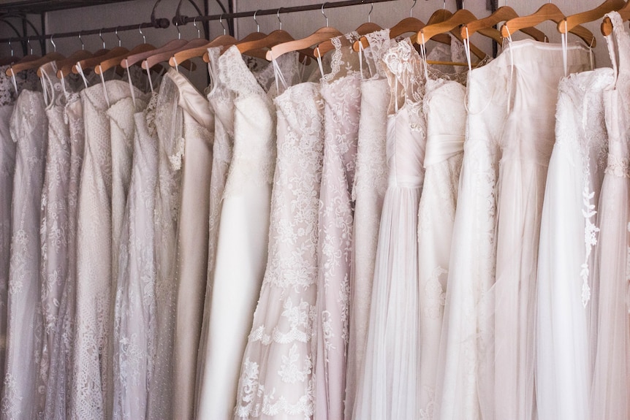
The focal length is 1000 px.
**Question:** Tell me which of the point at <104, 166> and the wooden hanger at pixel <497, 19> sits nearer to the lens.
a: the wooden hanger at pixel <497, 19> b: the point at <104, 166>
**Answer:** a: the wooden hanger at pixel <497, 19>

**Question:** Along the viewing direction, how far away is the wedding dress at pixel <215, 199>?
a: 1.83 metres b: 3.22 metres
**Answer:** b: 3.22 metres

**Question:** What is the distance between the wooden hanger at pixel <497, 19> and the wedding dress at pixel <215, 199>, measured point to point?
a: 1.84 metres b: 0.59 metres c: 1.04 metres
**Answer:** c: 1.04 metres

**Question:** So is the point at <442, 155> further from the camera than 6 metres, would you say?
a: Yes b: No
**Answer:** b: No

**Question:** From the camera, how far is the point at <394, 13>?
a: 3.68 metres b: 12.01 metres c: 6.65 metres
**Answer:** a: 3.68 metres

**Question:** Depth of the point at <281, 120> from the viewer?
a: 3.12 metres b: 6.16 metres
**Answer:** a: 3.12 metres

